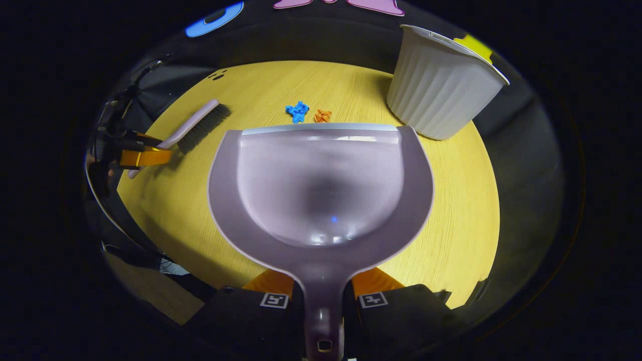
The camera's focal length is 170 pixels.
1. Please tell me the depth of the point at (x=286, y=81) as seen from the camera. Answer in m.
0.348m
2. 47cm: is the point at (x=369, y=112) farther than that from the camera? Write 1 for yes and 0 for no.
0
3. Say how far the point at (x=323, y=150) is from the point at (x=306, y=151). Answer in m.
0.018m
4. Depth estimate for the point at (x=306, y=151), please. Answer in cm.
16.7cm
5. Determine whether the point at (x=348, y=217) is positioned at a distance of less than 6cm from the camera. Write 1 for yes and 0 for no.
0
